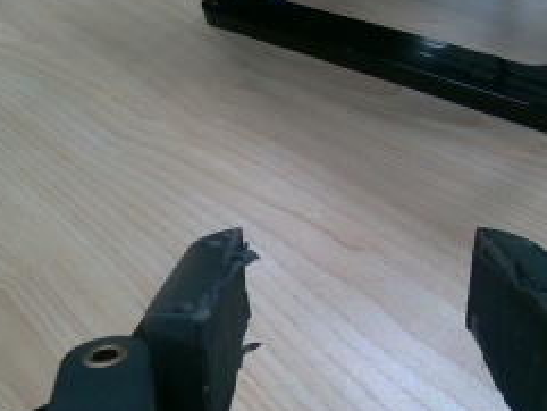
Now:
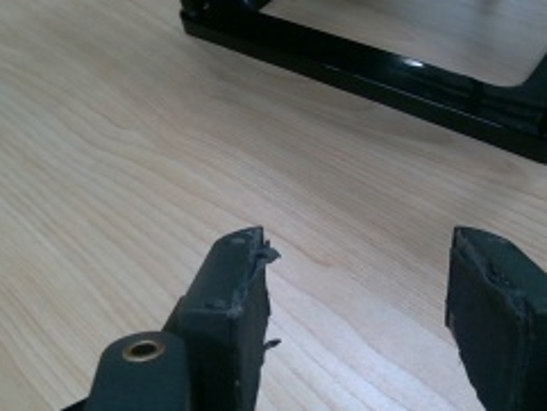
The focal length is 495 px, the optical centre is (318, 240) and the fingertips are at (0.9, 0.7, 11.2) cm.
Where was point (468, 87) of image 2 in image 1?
[496, 67]
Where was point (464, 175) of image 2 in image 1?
[495, 157]
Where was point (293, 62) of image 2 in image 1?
[316, 48]
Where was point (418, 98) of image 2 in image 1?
[447, 80]
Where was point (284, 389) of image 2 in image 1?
[318, 373]
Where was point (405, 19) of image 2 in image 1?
[429, 1]
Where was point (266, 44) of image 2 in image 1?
[288, 31]
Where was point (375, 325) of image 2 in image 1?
[409, 309]
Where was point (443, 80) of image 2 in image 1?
[470, 61]
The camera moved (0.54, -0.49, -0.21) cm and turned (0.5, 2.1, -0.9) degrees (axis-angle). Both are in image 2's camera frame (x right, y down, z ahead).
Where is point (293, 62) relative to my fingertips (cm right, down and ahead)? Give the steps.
In image 1: (316, 48)
Lens distortion: small
Without the rotation = (316, 48) rotated by (-0.5, -2.1, 0.9) degrees = (301, 53)
Parallax in y = 53 - 62 = -9 px, too small to triangulate
Depth ~ 29.6 cm
Right of the camera = (x - centre x) * depth / focal length = (293 - 318) * 29.6 / 495 = -1.5 cm
Down from the camera = (y - centre y) * depth / focal length = (62 - 240) * 29.6 / 495 = -10.6 cm
Offset = (right, down, depth) - fingertips = (-1.5, -10.6, 29.6) - (0.9, 0.7, 11.2) = (-2.4, -11.3, 18.4) cm
Would the fingertips close on that exact spot? no
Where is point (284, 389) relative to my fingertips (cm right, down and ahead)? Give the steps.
In image 1: (318, 373)
Lens distortion: small
Without the rotation = (318, 373) rotated by (-0.5, -2.1, 0.9) degrees = (298, 378)
Parallax in x = 298 - 284 = 14 px
Pixels from centre = 298 - 318 = -20 px
Depth = (focal length * move right - pixels from centre * move ahead) / parallax = (495 * 0.54 - (-20) * (-0.21)) / 14 = (267.3 - 4.2) / 14 = 263.1 / 14 = 18.8 cm
Right of the camera = (x - centre x) * depth / focal length = (284 - 318) * 18.8 / 495 = -1.3 cm
Down from the camera = (y - centre y) * depth / focal length = (389 - 240) * 18.8 / 495 = 5.7 cm
Offset = (right, down, depth) - fingertips = (-1.3, 5.7, 18.8) - (0.9, 0.7, 11.2) = (-2.2, 5.0, 7.6) cm
Would the fingertips close on that exact spot? no
